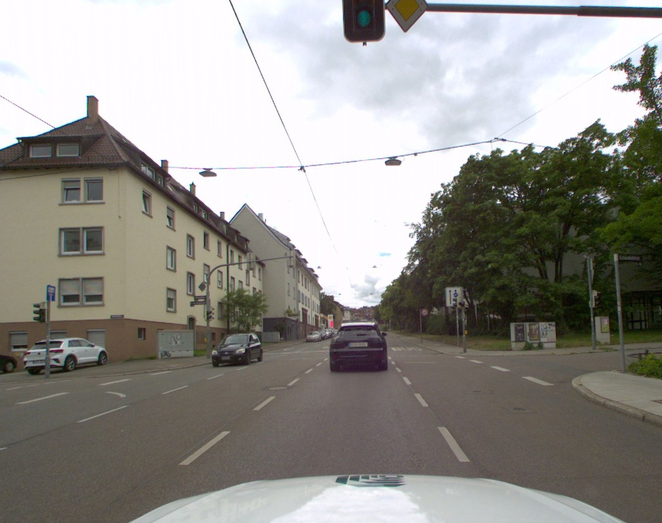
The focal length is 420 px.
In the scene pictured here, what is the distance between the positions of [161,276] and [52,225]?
21.0ft

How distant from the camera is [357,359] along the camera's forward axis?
42.3 feet

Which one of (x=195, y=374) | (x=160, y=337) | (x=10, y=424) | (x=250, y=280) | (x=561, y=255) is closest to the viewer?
(x=10, y=424)

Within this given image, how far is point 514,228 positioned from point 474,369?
17.4m

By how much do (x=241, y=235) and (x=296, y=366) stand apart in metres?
42.4

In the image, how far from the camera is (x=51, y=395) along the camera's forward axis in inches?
455

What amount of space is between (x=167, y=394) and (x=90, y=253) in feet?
58.9

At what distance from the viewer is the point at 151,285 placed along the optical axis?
89.7ft

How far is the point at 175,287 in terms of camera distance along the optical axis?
30638 mm

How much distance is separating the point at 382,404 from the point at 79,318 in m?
22.6

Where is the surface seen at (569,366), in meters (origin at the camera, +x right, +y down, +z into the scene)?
(7.38, 3.17, 11.92)

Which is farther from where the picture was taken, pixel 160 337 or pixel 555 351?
pixel 160 337

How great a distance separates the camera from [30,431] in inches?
276

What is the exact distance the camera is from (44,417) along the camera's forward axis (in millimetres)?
8059

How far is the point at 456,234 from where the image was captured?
100 feet

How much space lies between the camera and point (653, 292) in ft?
121

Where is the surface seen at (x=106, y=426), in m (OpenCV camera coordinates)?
(-3.67, 2.70, 6.85)

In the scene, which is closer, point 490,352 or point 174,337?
point 490,352

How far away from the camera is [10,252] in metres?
25.4

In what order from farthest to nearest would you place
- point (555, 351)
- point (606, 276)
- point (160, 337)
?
point (606, 276)
point (160, 337)
point (555, 351)

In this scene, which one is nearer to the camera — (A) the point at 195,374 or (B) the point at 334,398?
(B) the point at 334,398

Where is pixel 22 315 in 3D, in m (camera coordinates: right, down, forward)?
(-17.23, 3.15, 24.72)

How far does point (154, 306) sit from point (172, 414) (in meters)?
21.7
